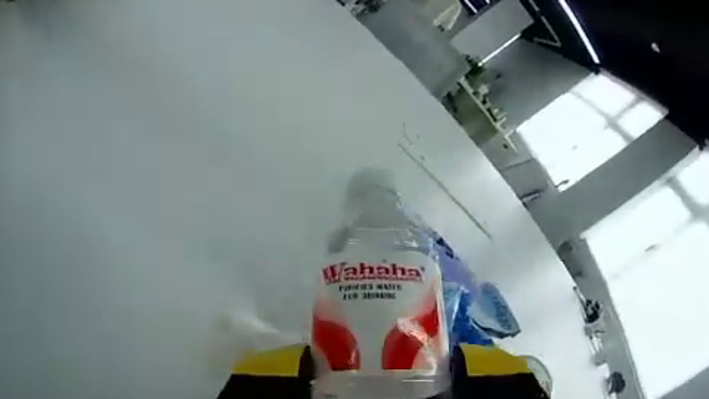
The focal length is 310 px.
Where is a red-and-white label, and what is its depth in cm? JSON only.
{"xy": [378, 321], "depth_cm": 9.5}
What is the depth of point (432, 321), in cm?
10.0
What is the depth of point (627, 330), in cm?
176.3
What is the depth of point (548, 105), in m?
4.085
